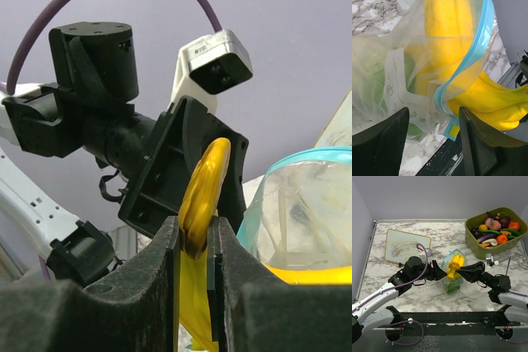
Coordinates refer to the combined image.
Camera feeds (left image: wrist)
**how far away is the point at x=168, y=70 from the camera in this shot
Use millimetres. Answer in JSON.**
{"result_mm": 715}

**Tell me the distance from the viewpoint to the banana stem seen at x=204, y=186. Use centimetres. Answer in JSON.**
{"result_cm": 13.4}

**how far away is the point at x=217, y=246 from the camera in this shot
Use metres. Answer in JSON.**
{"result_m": 0.105}

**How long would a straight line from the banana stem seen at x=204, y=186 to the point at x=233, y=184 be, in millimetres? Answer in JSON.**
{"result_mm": 149}

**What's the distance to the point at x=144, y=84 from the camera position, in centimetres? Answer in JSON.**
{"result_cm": 71.8}

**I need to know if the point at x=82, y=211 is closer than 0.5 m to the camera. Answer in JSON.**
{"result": false}

